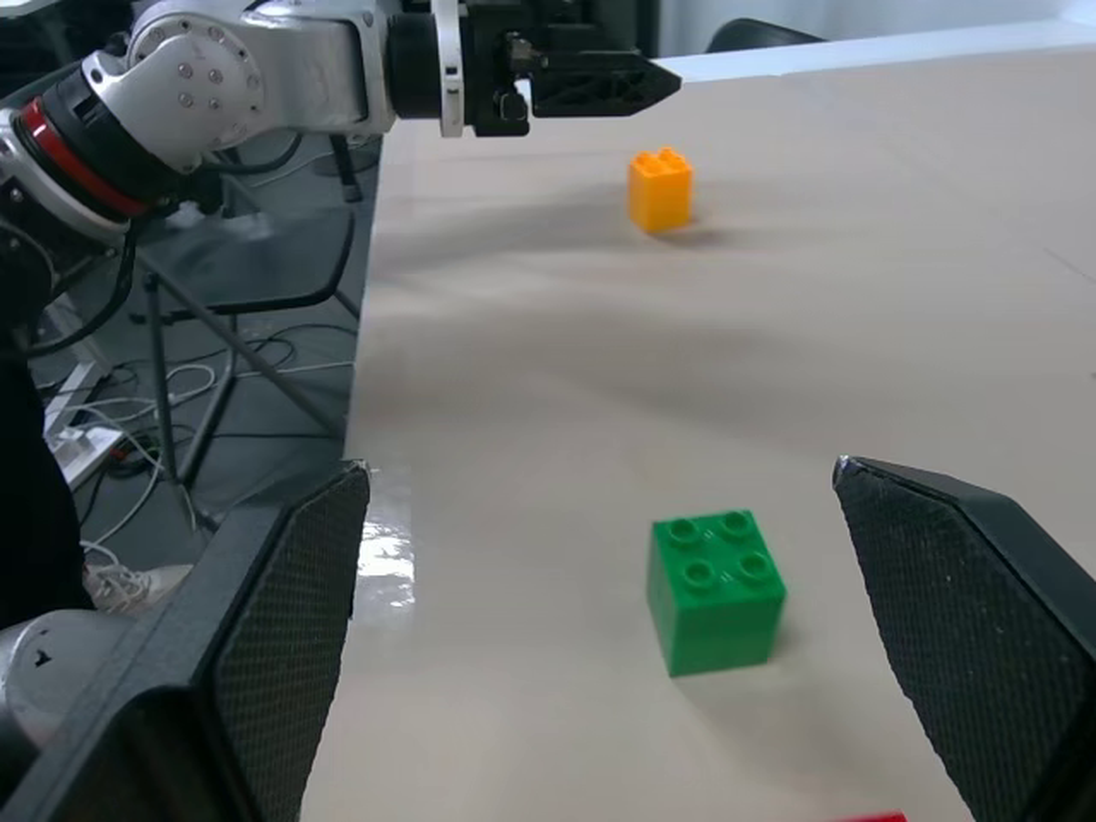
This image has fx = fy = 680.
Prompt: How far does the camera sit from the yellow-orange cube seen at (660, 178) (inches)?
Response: 16.0 in

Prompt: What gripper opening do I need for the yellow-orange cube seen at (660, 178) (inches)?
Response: 1.5 in

